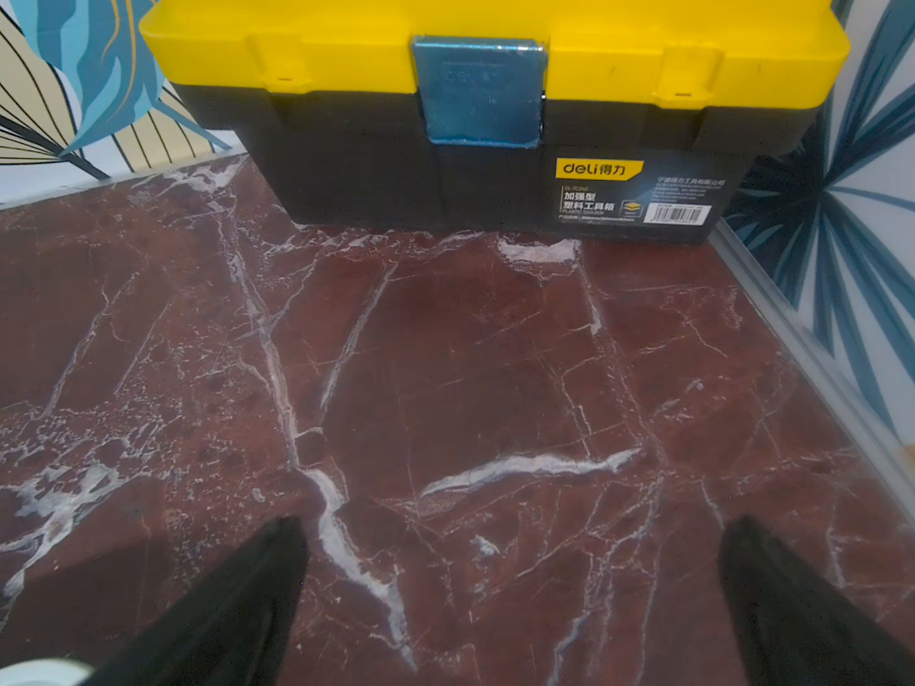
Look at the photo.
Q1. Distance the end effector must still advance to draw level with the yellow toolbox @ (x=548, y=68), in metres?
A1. About 0.178 metres.

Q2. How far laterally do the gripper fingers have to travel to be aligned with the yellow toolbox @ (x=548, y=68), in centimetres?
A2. 1.8 centimetres right.

